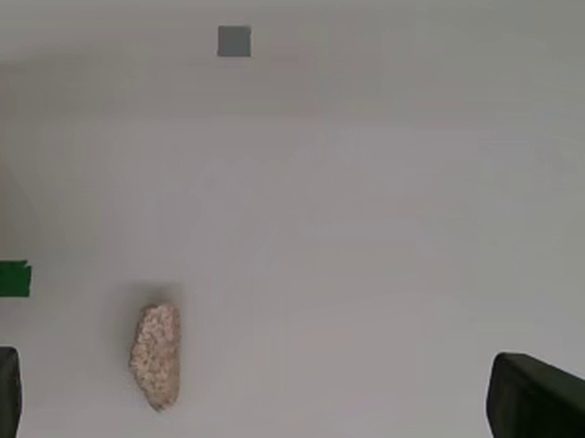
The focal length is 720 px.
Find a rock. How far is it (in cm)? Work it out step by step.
Pixel: (154, 361)
Edge pixels: (154, 305), (154, 409)
Apparent size = 409 - 305 = 104 px
Real size ≈ 6.9 cm
Depth = focal length · real size / apparent size = 720 · 6.9 / 104 = 47.8 cm
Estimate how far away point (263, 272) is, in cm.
49.4
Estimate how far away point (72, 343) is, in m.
0.486
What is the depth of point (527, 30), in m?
0.533
